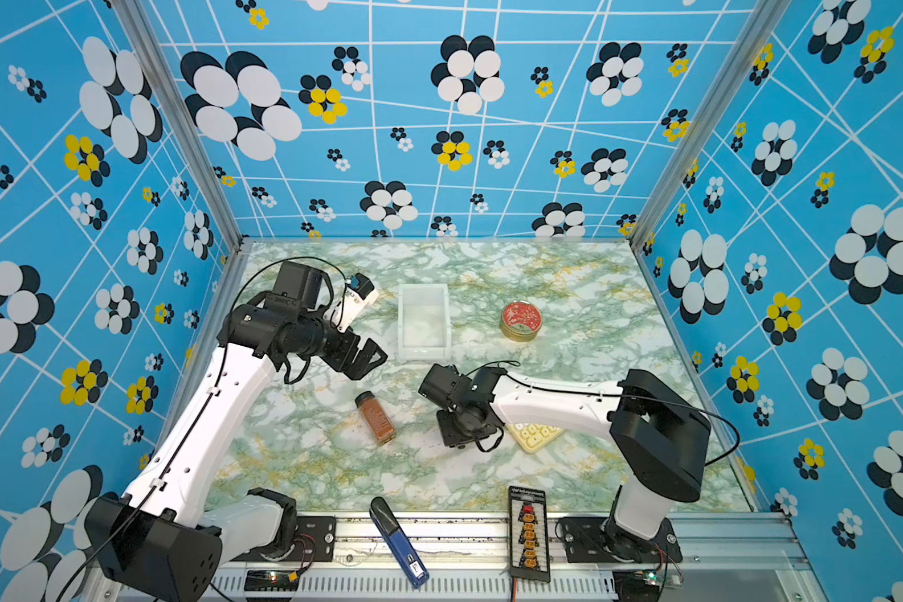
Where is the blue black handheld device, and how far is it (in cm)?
(379, 511), 73.3 cm
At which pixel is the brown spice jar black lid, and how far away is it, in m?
(383, 433), 0.841 m
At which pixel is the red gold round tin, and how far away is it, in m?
(520, 321), 1.004 m
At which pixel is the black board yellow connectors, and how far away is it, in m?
(527, 528), 0.743 m
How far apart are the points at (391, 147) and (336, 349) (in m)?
0.59
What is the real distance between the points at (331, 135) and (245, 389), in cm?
72.0
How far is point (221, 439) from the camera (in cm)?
44.3
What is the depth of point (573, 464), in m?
0.83
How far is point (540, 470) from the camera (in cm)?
82.6
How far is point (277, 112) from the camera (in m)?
0.97
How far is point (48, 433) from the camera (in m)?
0.64
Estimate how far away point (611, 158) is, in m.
1.06
